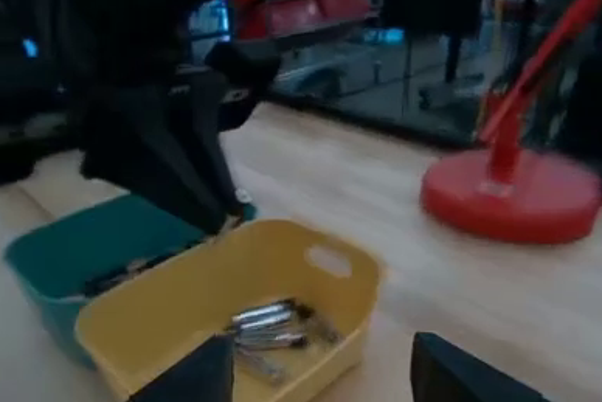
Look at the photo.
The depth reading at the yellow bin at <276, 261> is thirty-three centimetres.
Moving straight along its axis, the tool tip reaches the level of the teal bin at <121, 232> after twenty-six centimetres.
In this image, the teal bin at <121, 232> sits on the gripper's left.
